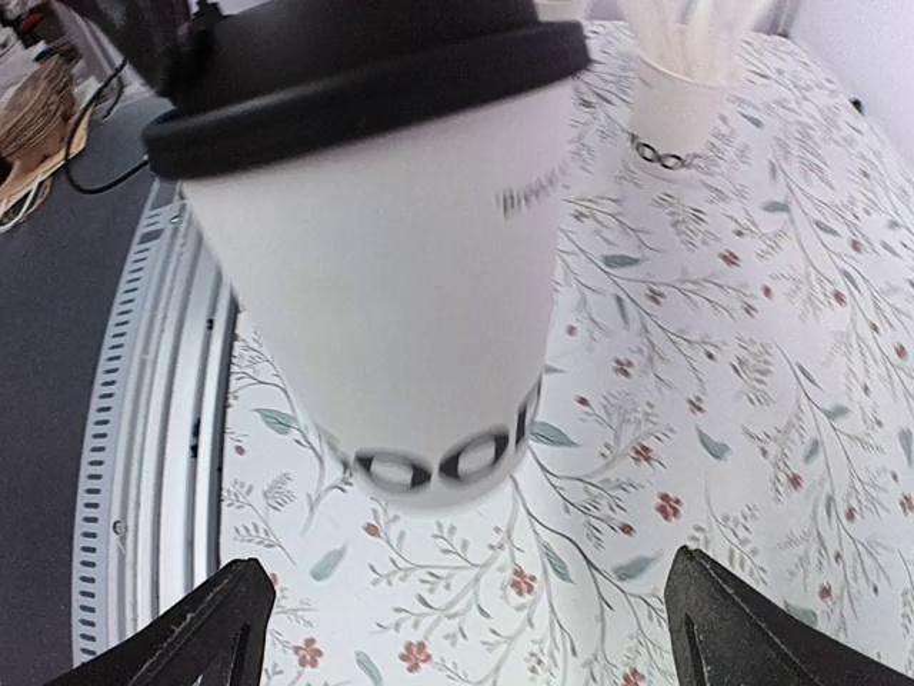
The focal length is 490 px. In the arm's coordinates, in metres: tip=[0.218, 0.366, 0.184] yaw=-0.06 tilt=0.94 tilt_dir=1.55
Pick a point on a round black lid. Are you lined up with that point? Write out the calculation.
Round black lid: at (287, 93)
Going straight down, the gripper lands at: (483, 584)
Error right in the image ≈ -0.017 m
Error up in the image ≈ 0.055 m
Image right, in the arm's axes = (cos(yaw), sin(yaw)) = (cos(-0.06), sin(-0.06)) = (0.998, -0.060)
Image up, in the arm's axes = (-sin(yaw), cos(yaw)) = (0.060, 0.998)
Move = error right × image right + error up × image up = -0.017 × (0.998, -0.060) + 0.055 × (0.060, 0.998) = (-0.014, 0.056) m
New position = tip + move = (0.218, 0.366) + (-0.014, 0.056) = (0.204, 0.422) m
Distance to move = √((-0.014)² + 0.056²) = 0.058 m
Lined up (within 0.02 m)? 0.058 ≥ 0.02, so no
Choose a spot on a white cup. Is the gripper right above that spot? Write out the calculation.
White cup: at (677, 107)
Going straight down, the gripper lands at: (483, 584)
Error right in the image ≈ 0.158 m
Error up in the image ≈ 0.294 m
Image right, in the arm's axes = (cos(yaw), sin(yaw)) = (cos(-0.06), sin(-0.06)) = (0.998, -0.060)
Image up, in the arm's axes = (-sin(yaw), cos(yaw)) = (0.060, 0.998)
Move = error right × image right + error up × image up = 0.158 × (0.998, -0.060) + 0.294 × (0.060, 0.998) = (0.175, 0.284) m
New position = tip + move = (0.218, 0.366) + (0.175, 0.284) = (0.393, 0.650) m
Distance to move = √(0.175² + 0.284²) = 0.334 m
Lined up (within 0.02 m)? 0.334 ≥ 0.02, so no
